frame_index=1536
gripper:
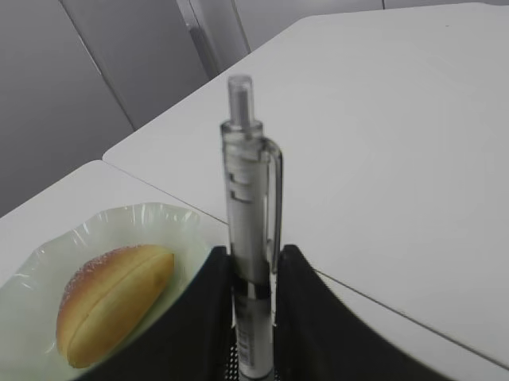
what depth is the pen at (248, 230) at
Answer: Roughly 0.102 m
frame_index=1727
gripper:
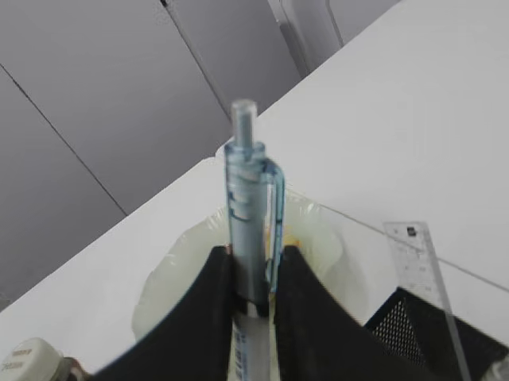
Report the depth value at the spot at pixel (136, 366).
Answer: Roughly 0.063 m
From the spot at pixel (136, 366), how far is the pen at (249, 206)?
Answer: Roughly 0.047 m
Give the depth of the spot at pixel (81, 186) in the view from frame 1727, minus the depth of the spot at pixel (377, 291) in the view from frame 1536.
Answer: 0.835 m
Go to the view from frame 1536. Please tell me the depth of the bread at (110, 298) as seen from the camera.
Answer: Roughly 0.321 m
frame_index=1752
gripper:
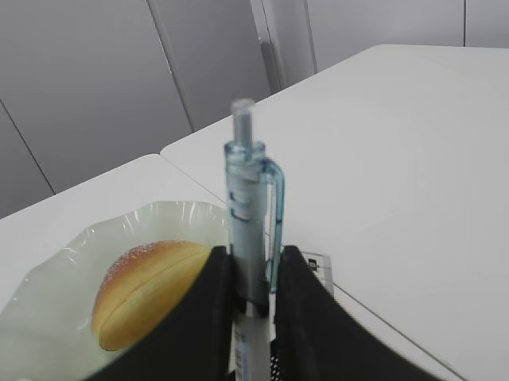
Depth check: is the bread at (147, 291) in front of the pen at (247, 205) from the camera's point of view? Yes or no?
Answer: No
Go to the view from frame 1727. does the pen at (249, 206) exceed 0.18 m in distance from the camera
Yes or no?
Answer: No
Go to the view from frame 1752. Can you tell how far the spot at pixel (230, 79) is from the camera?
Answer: Roughly 1.249 m
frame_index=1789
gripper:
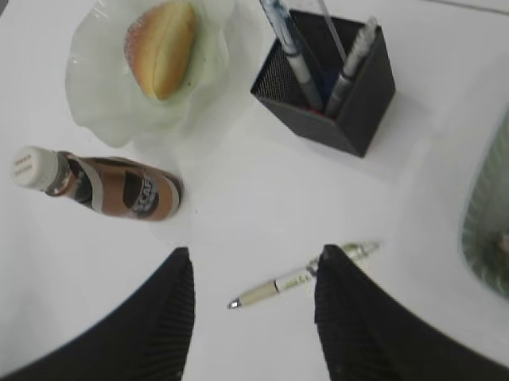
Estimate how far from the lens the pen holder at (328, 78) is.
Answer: Roughly 0.367 m
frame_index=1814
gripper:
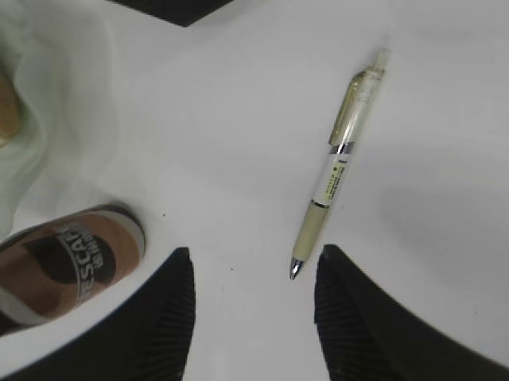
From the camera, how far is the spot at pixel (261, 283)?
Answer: Roughly 0.268 m
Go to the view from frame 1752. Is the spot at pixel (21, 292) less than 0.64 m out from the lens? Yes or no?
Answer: Yes
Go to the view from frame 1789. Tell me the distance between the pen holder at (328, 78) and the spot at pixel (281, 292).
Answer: Roughly 0.203 m
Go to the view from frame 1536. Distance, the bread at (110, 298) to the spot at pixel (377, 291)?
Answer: Roughly 0.214 m
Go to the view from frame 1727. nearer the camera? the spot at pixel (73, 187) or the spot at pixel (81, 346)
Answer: The spot at pixel (81, 346)
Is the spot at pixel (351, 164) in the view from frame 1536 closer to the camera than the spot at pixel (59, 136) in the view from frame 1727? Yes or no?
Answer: Yes
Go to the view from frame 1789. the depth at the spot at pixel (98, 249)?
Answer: Roughly 0.459 m
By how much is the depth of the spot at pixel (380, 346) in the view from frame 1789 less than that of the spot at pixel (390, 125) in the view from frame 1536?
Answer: 0.412 m
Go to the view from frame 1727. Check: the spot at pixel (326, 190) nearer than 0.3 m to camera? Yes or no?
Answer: No
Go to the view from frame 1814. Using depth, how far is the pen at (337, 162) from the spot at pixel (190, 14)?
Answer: Roughly 0.129 m
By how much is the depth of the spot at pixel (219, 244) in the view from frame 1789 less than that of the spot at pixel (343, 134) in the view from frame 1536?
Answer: 0.108 m
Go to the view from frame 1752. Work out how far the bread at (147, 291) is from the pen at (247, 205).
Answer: Roughly 0.253 m
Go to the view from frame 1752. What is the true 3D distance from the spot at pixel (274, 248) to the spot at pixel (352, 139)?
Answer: Roughly 0.498 m
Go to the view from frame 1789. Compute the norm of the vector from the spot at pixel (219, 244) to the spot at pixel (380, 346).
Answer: Roughly 0.332 m
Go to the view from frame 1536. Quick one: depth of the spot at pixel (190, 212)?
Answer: Roughly 0.384 m
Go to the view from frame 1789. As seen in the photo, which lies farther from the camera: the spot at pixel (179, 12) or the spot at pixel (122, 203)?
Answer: The spot at pixel (179, 12)
